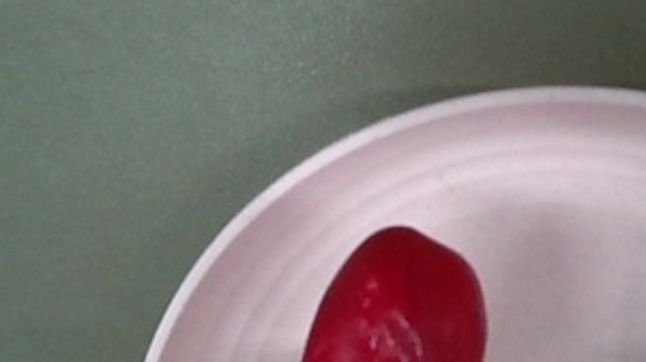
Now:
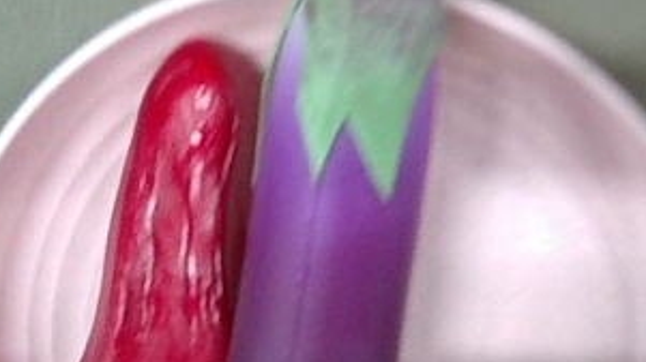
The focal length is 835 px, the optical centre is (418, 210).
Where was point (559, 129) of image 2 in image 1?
out of view
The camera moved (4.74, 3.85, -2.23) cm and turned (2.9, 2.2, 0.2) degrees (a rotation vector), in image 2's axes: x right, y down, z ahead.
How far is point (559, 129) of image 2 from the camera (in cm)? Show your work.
Match in image 1: out of view, so can't triangulate
Depth by eye ≈ 19.9 cm
